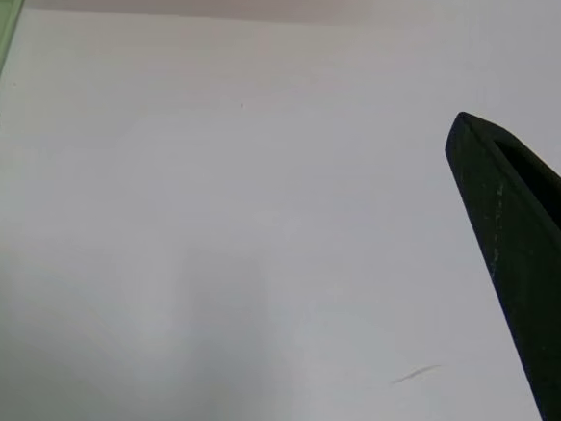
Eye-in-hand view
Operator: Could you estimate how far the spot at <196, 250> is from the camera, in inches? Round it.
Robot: 11 inches
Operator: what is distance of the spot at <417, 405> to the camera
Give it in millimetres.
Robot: 256 millimetres
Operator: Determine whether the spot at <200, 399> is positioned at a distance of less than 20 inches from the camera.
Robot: yes
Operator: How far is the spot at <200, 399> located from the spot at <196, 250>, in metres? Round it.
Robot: 0.06 metres
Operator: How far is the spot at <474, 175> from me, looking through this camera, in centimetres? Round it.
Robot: 13 centimetres
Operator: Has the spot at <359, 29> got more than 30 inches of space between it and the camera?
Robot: no
